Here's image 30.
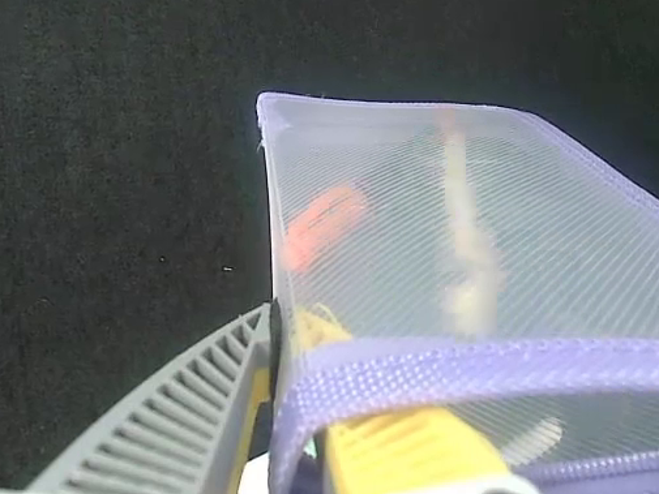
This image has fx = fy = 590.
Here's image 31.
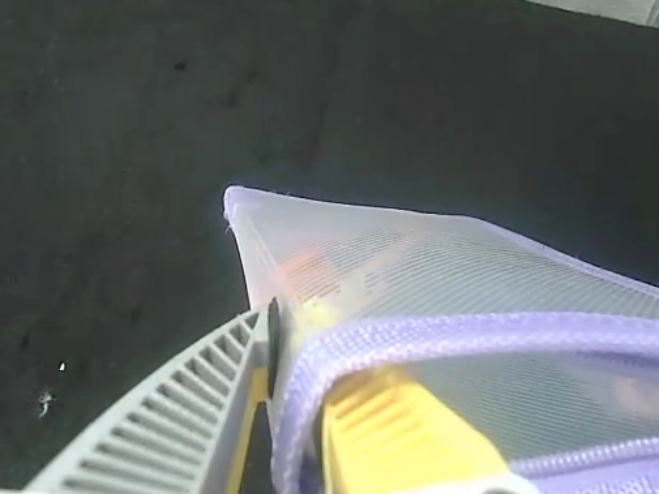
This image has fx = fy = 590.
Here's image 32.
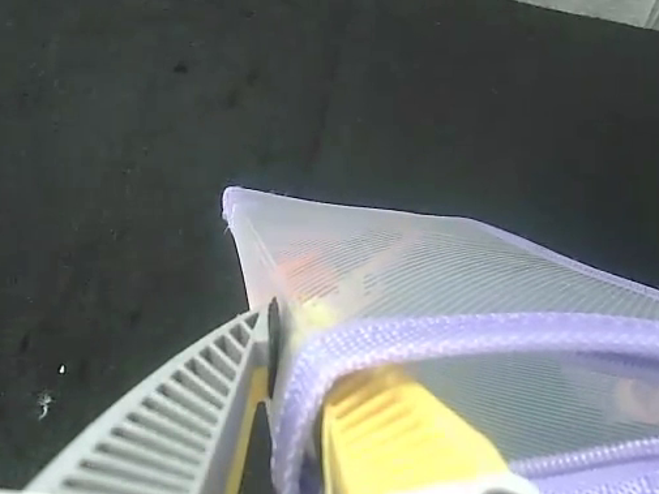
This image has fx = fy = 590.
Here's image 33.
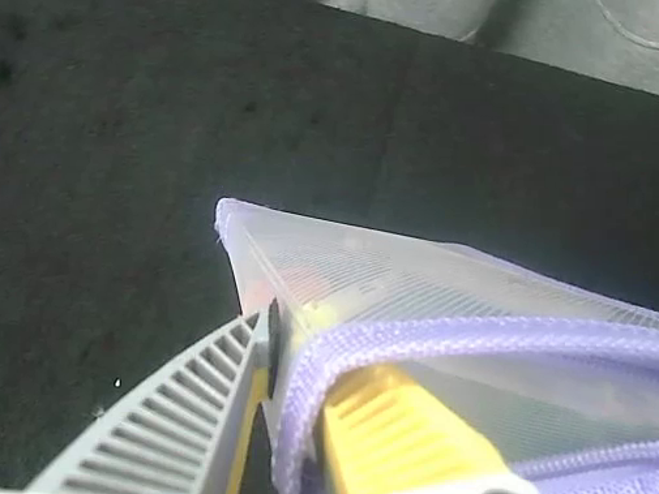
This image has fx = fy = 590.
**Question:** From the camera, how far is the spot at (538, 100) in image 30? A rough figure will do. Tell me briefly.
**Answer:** Maybe 30cm.

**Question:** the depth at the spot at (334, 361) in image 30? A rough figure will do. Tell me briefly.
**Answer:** Roughly 10cm from the viewpoint.

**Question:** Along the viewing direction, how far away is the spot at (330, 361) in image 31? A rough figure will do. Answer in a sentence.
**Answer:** That's 10cm.

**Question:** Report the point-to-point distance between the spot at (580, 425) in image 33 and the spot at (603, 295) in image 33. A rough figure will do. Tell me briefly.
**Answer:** Looks like 21cm.

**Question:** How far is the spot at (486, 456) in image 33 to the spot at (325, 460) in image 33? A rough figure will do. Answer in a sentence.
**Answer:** I get 3cm.

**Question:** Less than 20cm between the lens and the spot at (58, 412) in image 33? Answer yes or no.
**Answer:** No.

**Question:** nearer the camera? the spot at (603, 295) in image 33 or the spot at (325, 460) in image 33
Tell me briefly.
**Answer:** Should be the spot at (325, 460) in image 33.

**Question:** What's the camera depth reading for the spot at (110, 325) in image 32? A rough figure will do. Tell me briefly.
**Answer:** 32cm from the camera.

